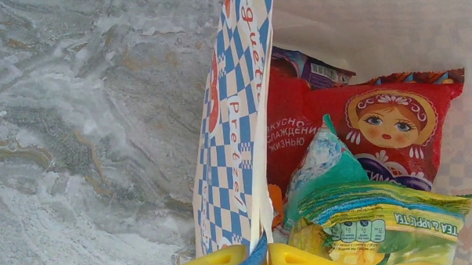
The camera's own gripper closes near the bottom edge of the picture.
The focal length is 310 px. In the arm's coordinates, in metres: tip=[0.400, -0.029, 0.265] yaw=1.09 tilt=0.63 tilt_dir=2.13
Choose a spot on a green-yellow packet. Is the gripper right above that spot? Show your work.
Green-yellow packet: at (381, 230)
Where the gripper would land: (174, 197)
Gap right in the image ≈ 0.088 m
Gap up in the image ≈ -0.004 m
Image right, in the arm's axes = (cos(yaw), sin(yaw)) = (cos(1.09), sin(1.09)) = (0.462, 0.887)
Image up, in the arm's axes = (-sin(yaw), cos(yaw)) = (-0.887, 0.462)
Move = gap right × image right + gap up × image up = 0.088 × (0.462, 0.887) + (-0.004) × (-0.887, 0.462) = (0.044, 0.076) m
New position = tip + move = (0.400, -0.029) + (0.044, 0.076) = (0.444, 0.047) m
Length of the move = √(0.044² + 0.076²) = 0.088 m
Lined up (within 0.02 m)? 0.088 ≥ 0.02, so no
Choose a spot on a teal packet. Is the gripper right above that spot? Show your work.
Teal packet: at (326, 163)
Where the gripper would land: (174, 197)
Gap right in the image ≈ 0.084 m
Gap up in the image ≈ 0.032 m
Image right, in the arm's axes = (cos(yaw), sin(yaw)) = (cos(1.09), sin(1.09)) = (0.462, 0.887)
Image up, in the arm's axes = (-sin(yaw), cos(yaw)) = (-0.887, 0.462)
Move = gap right × image right + gap up × image up = 0.084 × (0.462, 0.887) + 0.032 × (-0.887, 0.462) = (0.010, 0.089) m
New position = tip + move = (0.400, -0.029) + (0.010, 0.089) = (0.410, 0.060) m
Length of the move = √(0.010² + 0.089²) = 0.090 m
Lined up (within 0.02 m)? 0.090 ≥ 0.02, so no
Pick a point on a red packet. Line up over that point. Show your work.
Red packet: at (365, 121)
Where the gripper would land: (174, 197)
Gap right in the image ≈ 0.132 m
Gap up in the image ≈ 0.067 m
Image right, in the arm's axes = (cos(yaw), sin(yaw)) = (cos(1.09), sin(1.09)) = (0.462, 0.887)
Image up, in the arm's axes = (-sin(yaw), cos(yaw)) = (-0.887, 0.462)
Move = gap right × image right + gap up × image up = 0.132 × (0.462, 0.887) + 0.067 × (-0.887, 0.462) = (0.002, 0.148) m
New position = tip + move = (0.400, -0.029) + (0.002, 0.148) = (0.402, 0.119) m
Length of the move = √(0.002² + 0.148²) = 0.148 m
Lined up before moving (within 0.02 m)? 0.148 ≥ 0.02, so no
